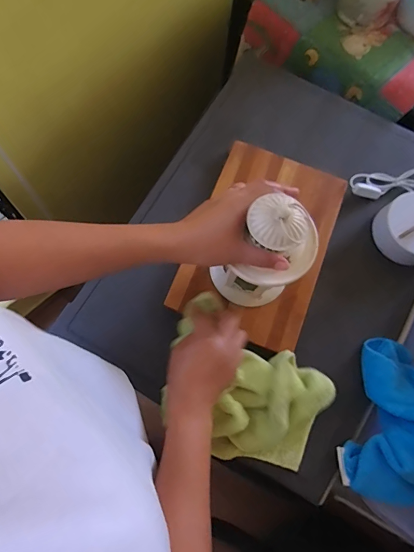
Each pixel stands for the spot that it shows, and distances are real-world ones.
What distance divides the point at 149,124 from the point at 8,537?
0.983m

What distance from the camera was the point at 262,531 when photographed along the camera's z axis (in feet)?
3.946

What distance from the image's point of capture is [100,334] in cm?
50.6

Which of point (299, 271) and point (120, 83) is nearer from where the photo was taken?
point (299, 271)

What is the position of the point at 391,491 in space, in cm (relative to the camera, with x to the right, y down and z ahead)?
(20.7, 24.2, 44.6)

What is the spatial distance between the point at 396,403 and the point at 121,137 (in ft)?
2.835

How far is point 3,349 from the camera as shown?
0.215 m

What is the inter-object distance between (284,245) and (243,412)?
0.205m

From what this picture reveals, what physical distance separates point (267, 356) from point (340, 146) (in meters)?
0.372

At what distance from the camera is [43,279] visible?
0.343m

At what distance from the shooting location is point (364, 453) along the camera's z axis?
18.09 inches

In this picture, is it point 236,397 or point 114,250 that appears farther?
point 236,397

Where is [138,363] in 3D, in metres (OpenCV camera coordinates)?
(-0.093, 0.118, 0.508)

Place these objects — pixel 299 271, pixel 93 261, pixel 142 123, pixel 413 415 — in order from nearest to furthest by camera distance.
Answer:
pixel 93 261, pixel 299 271, pixel 413 415, pixel 142 123

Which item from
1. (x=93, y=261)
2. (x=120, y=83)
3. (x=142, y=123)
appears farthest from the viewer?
(x=142, y=123)

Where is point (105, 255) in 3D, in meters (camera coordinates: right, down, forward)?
(-0.099, -0.020, 0.361)

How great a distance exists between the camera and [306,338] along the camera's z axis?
1.681ft

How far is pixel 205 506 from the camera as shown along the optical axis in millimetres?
360

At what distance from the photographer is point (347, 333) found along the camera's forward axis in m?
0.522

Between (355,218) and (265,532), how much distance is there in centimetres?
108.1

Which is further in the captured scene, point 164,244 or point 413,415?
point 413,415

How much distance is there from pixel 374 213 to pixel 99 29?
61.9 cm

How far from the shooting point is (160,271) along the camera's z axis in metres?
0.524
